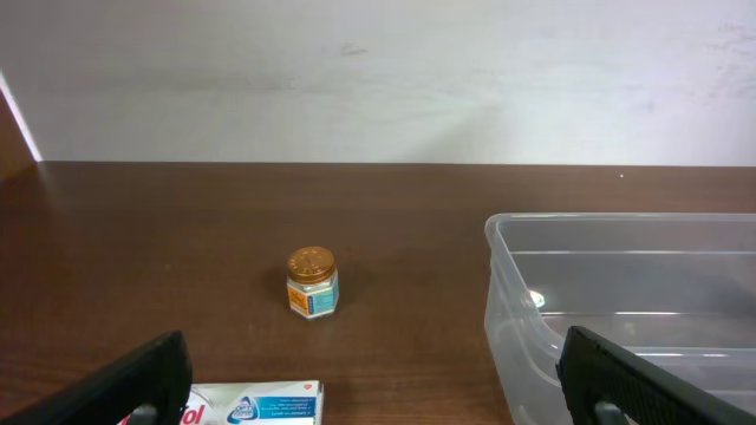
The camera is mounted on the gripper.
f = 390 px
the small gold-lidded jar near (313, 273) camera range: 31.8 cm
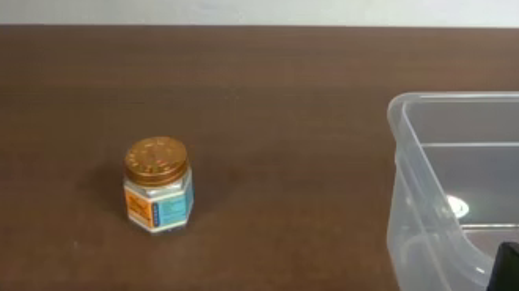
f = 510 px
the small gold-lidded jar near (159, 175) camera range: 31.8 cm
